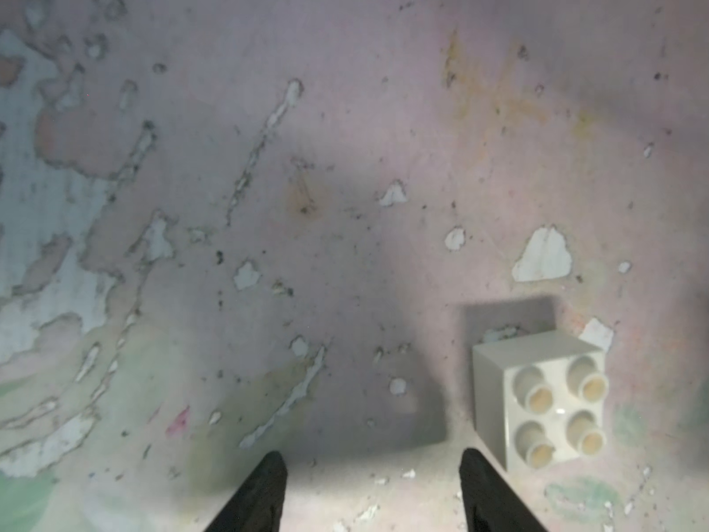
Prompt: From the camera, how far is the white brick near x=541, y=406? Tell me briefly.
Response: It's about 3.1 inches away.

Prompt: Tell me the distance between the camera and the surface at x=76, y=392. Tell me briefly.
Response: I'd estimate 3.5 inches.

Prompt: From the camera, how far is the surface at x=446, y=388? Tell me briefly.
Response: 3.8 inches or so.

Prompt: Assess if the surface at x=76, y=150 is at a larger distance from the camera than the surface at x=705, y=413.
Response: nope

